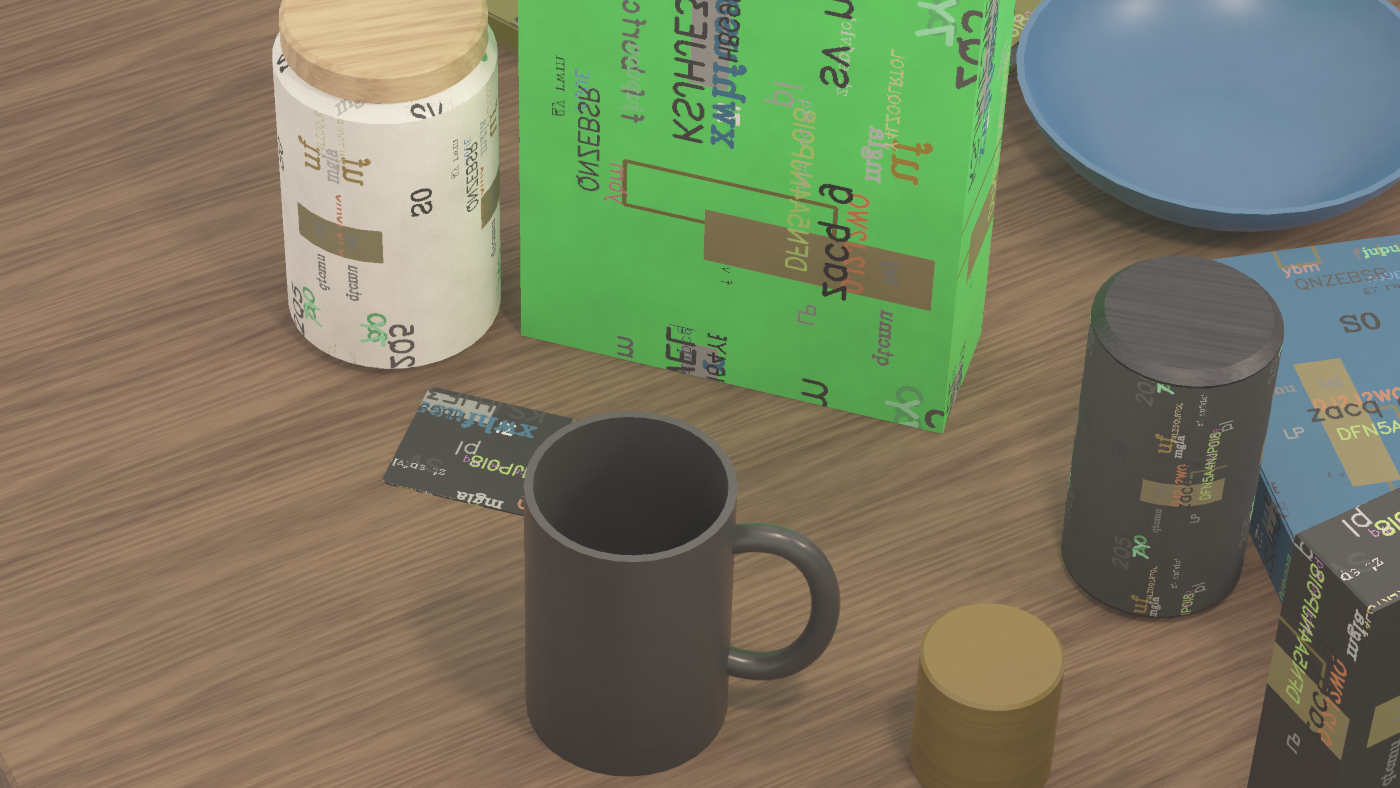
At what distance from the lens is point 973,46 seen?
4.259 feet

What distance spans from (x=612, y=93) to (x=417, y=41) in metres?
0.072

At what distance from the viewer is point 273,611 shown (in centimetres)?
135.1

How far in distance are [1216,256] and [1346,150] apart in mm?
83

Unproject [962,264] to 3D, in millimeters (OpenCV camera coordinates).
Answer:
(95, -47, 1375)

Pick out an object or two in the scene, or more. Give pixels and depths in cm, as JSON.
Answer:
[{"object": "cylinder", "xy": [986, 699], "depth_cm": 125.7}, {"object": "jar", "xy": [389, 176], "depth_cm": 137.0}]

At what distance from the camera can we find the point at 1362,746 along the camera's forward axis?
117.7 cm

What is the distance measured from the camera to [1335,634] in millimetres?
1151

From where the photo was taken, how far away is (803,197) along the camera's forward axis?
53.84 inches

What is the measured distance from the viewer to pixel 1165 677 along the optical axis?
1.339m

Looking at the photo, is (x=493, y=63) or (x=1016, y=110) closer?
(x=493, y=63)

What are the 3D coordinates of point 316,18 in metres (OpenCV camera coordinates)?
(-0.138, -0.135, 1.364)

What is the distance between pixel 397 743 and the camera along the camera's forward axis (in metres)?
1.308

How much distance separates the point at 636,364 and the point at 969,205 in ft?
0.529

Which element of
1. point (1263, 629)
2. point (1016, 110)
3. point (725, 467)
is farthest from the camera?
point (1016, 110)

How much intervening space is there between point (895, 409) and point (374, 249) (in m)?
0.204

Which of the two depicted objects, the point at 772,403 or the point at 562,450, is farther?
the point at 772,403

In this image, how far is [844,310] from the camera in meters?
1.398
